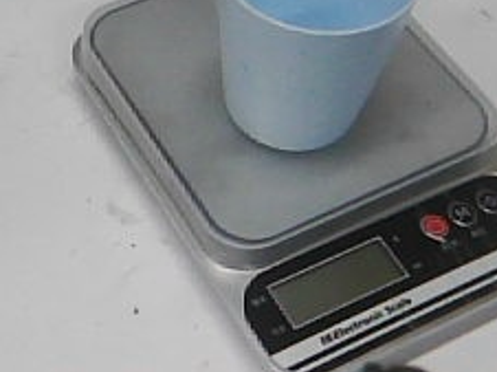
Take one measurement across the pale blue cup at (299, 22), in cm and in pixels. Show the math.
True size ≈ 6.8 cm
Opposite edges: (218, 22), (405, 22)
Apparent size = 405 − 218 = 187 px
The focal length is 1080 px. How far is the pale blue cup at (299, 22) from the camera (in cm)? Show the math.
Depth = focal length × true size / apparent size = 1080 × 6.8 / 187 = 39.3 cm
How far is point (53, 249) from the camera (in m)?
0.46
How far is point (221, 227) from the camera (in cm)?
42.1
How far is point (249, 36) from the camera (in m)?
0.39
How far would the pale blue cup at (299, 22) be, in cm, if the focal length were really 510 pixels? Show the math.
Depth = focal length × true size / apparent size = 510 × 6.8 / 187 = 18.5 cm
